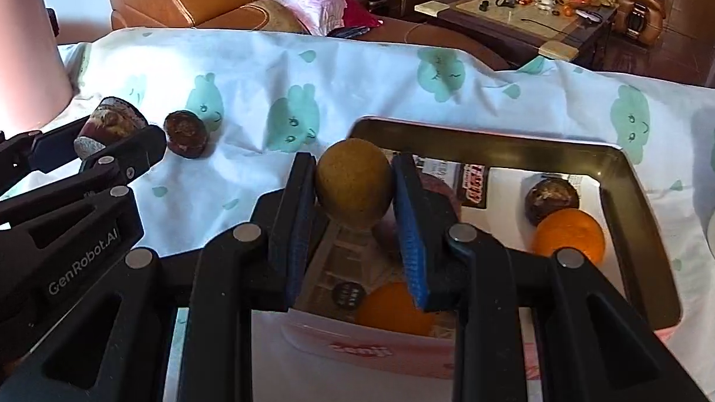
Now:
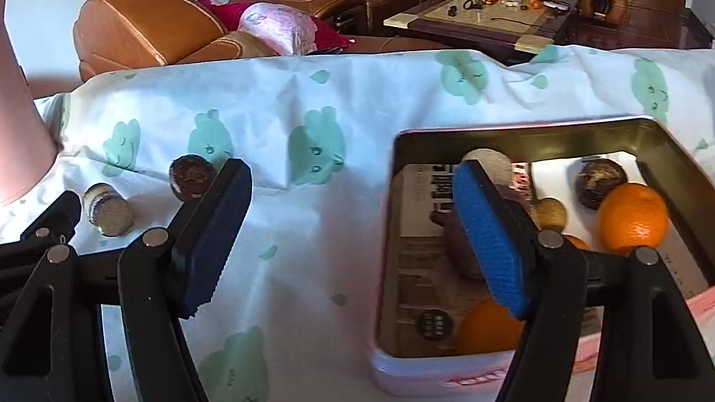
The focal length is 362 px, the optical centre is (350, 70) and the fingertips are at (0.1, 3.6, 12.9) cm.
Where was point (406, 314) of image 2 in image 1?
[327, 280]
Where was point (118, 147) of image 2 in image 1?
[126, 96]
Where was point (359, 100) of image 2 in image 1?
[339, 83]
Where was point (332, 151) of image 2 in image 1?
[308, 125]
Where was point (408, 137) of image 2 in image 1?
[370, 123]
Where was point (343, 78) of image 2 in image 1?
[327, 60]
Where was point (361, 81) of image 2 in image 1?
[342, 66]
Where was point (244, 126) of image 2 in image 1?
[235, 92]
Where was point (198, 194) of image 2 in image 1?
[184, 145]
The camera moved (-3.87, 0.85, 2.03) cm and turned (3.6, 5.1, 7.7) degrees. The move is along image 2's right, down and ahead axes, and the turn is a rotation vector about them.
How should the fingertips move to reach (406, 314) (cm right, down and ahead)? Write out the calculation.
Match in image 1: (327, 280)
Lens distortion: too large to triangulate
Depth by eye ≈ 14.8 cm
Right of the camera ≈ 2.8 cm
Down from the camera ≈ 12.1 cm
Offset = (right, down, depth) − fingertips = (2.8, 12.1, 14.8) − (0.1, 3.6, 12.9) = (2.7, 8.5, 1.9) cm
Would the fingertips close on that exact spot? no
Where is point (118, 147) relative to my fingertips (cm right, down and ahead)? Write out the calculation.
Match in image 1: (126, 96)
Lens distortion: too large to triangulate
Depth by eye ≈ 27.7 cm
Right of the camera ≈ -21.3 cm
Down from the camera ≈ 7.0 cm
Offset = (right, down, depth) − fingertips = (-21.3, 7.0, 27.7) − (0.1, 3.6, 12.9) = (-21.4, 3.4, 14.8) cm
Would the fingertips close on that exact spot? no
